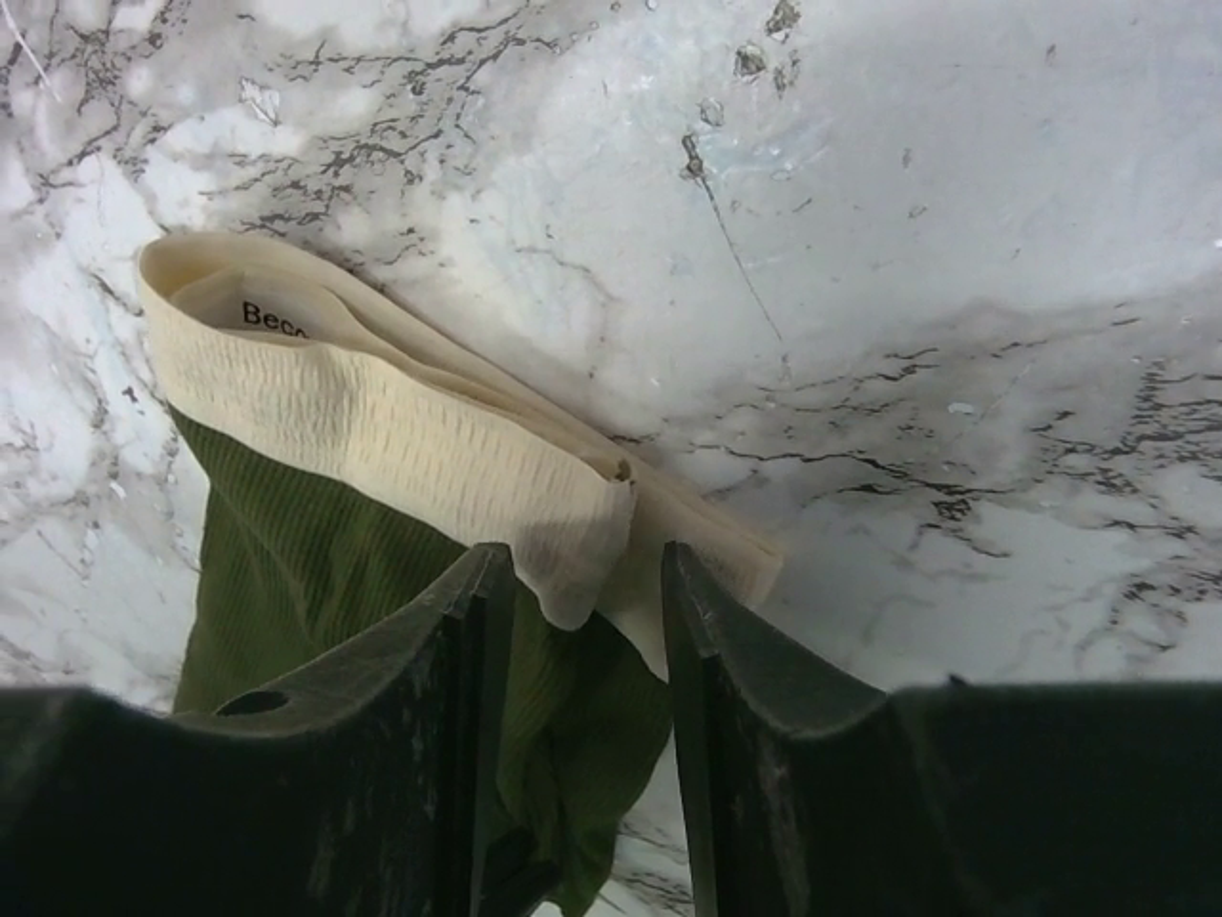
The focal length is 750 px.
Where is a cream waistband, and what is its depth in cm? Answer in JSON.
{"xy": [277, 352], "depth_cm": 15.0}
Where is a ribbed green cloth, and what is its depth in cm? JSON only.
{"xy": [308, 562], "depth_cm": 18.2}
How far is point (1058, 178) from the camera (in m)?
0.101
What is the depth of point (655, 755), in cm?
17.9
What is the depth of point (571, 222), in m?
0.137
